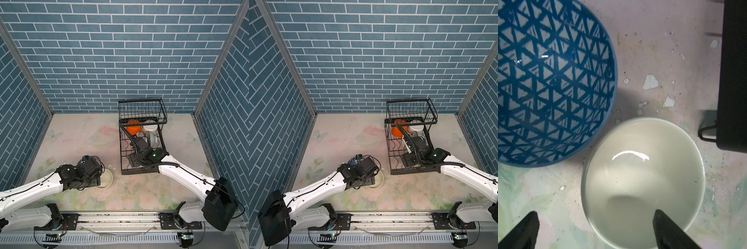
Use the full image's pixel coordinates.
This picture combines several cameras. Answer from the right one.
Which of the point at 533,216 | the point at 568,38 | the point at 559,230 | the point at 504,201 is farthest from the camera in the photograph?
the point at 559,230

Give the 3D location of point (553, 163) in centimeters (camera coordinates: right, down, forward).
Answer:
(-4.5, 2.4, 8.4)

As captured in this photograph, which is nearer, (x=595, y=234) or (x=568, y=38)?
(x=568, y=38)

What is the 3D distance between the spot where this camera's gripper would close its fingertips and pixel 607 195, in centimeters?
9.0

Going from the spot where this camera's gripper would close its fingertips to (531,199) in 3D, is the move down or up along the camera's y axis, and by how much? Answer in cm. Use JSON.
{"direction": "down", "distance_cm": 2.9}

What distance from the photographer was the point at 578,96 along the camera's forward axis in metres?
0.134

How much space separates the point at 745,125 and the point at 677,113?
0.064 meters

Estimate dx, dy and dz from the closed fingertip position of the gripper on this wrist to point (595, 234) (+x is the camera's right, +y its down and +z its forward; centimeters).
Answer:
(-1.7, 8.0, 8.3)

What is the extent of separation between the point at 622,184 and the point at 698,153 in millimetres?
94

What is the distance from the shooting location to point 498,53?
10.3cm

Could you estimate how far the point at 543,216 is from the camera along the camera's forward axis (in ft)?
0.498

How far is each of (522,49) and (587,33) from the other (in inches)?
2.51

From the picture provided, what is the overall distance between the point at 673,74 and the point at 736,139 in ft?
0.318

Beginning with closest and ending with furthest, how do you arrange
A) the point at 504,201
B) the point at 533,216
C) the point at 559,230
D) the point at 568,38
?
the point at 533,216 < the point at 568,38 < the point at 504,201 < the point at 559,230

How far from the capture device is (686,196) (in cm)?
15.2

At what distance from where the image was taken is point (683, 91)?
20.6cm

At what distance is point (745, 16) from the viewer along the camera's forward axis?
167mm

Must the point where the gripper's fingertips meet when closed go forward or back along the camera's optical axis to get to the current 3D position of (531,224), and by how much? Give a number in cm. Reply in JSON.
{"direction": "back", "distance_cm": 2.0}

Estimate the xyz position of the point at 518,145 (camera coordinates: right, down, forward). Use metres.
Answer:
(-0.082, 0.016, 0.096)

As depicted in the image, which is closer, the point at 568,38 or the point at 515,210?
the point at 568,38

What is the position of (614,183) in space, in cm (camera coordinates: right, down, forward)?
(-1.2, 7.2, 17.9)

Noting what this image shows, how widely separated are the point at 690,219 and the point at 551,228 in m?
0.157

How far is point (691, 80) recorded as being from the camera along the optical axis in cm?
20.9

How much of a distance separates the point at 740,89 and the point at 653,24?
11.7 cm

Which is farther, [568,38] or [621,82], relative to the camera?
[621,82]

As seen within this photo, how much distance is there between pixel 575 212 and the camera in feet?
0.539

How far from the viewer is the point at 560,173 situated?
15.8 cm
